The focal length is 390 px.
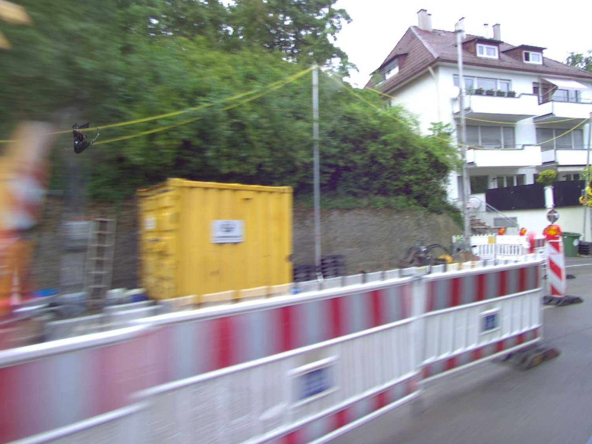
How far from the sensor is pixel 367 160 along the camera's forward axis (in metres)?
12.7

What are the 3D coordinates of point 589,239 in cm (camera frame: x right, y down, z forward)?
(1362, 78, 1734)

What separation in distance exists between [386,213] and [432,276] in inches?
120

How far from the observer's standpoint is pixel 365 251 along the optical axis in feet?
40.6

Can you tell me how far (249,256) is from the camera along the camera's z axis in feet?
24.8

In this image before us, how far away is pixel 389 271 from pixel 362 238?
142 centimetres

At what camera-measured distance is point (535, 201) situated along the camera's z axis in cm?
1744

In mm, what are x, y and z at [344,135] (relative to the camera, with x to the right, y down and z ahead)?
(1524, -2592, 11964)

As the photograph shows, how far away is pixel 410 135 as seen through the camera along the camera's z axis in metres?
13.6

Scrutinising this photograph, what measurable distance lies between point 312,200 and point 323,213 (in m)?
0.52

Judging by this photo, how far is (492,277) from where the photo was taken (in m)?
10.7

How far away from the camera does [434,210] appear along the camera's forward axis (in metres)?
14.3

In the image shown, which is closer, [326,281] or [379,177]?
[326,281]

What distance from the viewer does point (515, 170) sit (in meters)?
22.6

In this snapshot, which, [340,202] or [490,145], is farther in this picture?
[490,145]

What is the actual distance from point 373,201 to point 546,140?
56.4 feet

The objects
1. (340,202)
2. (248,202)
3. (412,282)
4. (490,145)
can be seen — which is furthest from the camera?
(490,145)

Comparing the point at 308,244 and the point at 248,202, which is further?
the point at 308,244

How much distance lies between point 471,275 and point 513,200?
9.76m

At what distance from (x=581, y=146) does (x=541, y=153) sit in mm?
3429

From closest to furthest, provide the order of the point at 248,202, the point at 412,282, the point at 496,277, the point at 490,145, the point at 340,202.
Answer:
the point at 248,202
the point at 412,282
the point at 496,277
the point at 340,202
the point at 490,145

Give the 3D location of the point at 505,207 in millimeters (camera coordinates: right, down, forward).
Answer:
(10594, -696, 19041)

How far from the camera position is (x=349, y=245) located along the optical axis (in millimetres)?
12134
